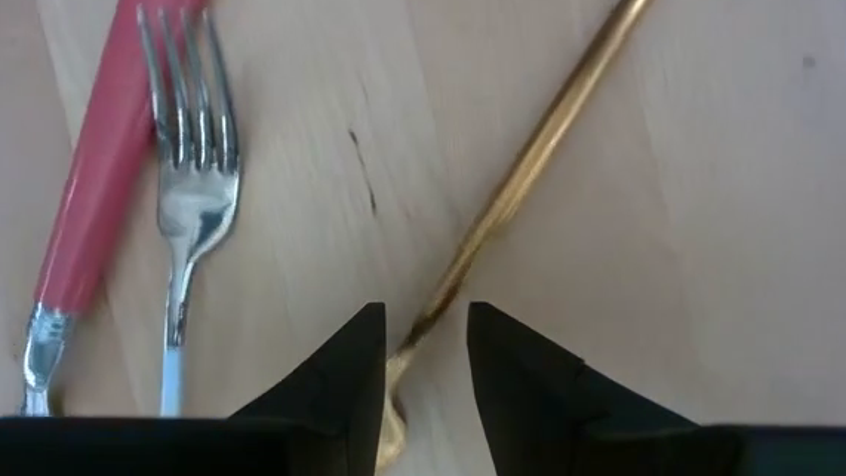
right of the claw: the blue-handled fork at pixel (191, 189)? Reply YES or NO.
NO.
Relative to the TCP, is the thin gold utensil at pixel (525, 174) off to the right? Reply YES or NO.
YES.
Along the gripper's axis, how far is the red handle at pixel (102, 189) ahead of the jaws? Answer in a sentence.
The red handle at pixel (102, 189) is 18mm ahead.
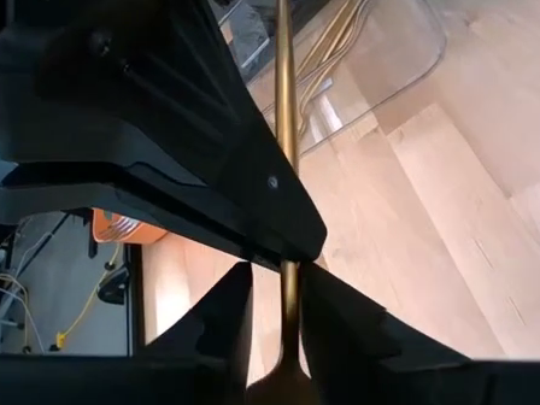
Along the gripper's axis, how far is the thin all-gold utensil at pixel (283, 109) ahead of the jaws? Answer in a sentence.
The thin all-gold utensil at pixel (283, 109) is 22mm ahead.
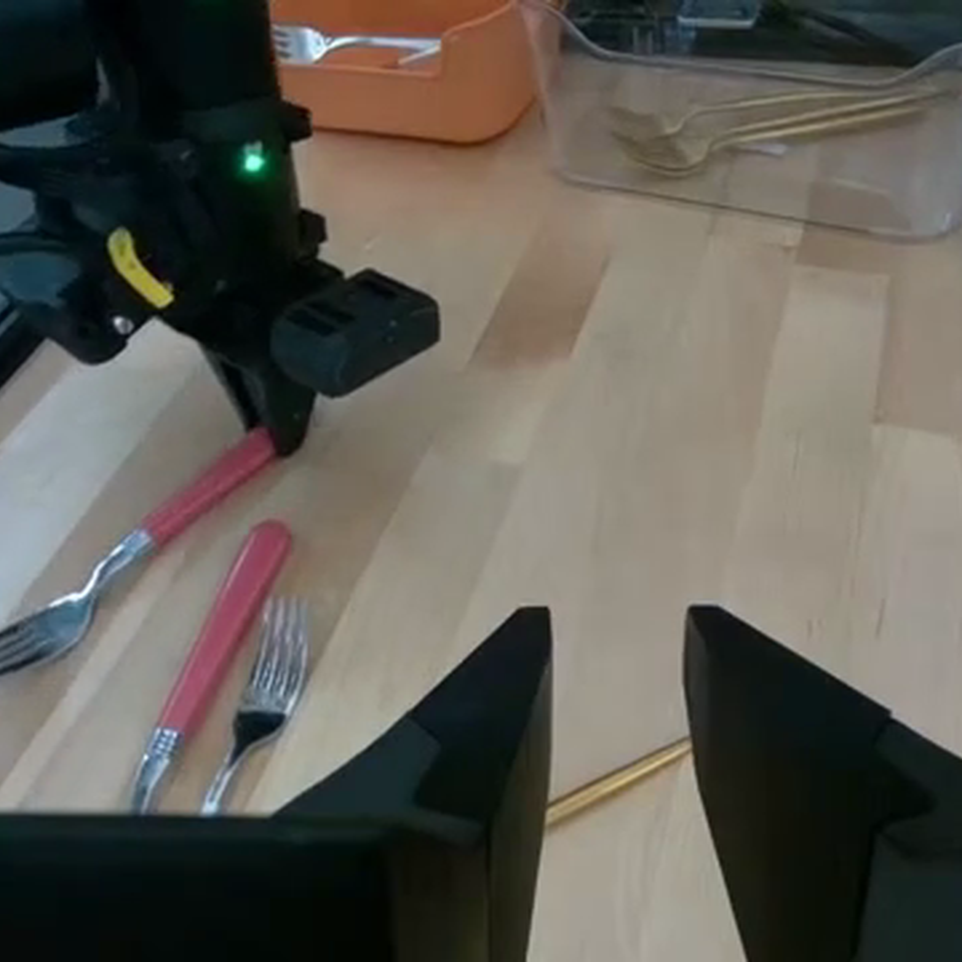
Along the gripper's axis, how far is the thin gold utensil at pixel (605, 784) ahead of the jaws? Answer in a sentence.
The thin gold utensil at pixel (605, 784) is 142mm ahead.
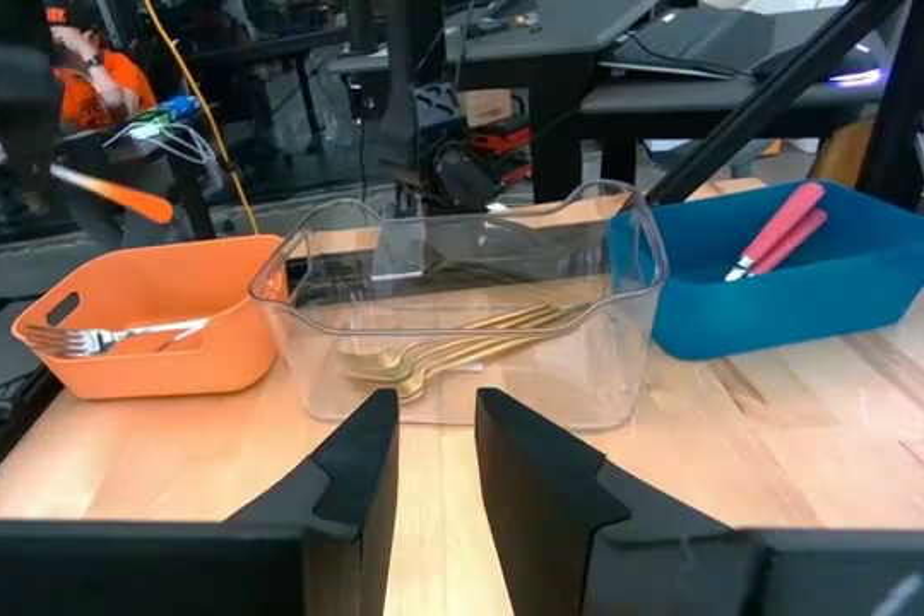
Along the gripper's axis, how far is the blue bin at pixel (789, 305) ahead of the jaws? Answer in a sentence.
The blue bin at pixel (789, 305) is 246mm ahead.
